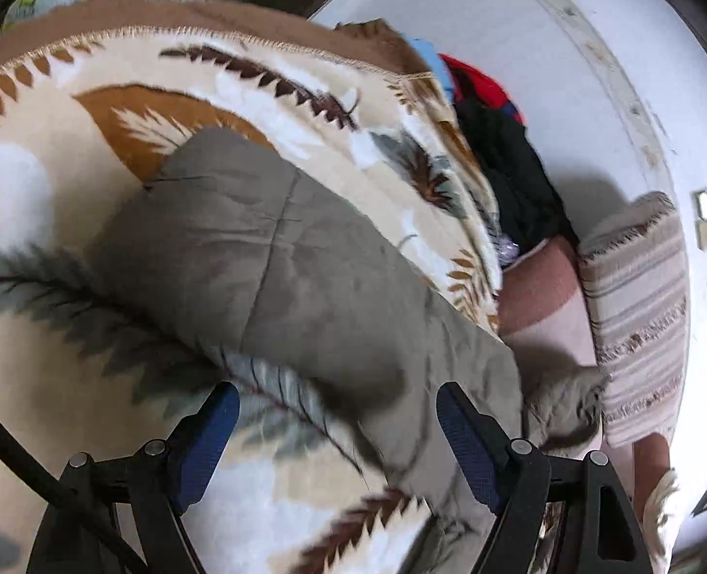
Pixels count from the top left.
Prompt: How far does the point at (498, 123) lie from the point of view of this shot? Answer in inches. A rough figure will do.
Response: roughly 19 inches

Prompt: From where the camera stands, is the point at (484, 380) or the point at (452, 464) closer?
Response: the point at (452, 464)

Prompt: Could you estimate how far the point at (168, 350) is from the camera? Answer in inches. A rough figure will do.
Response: roughly 5 inches

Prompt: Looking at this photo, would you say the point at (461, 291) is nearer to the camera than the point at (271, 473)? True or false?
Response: false

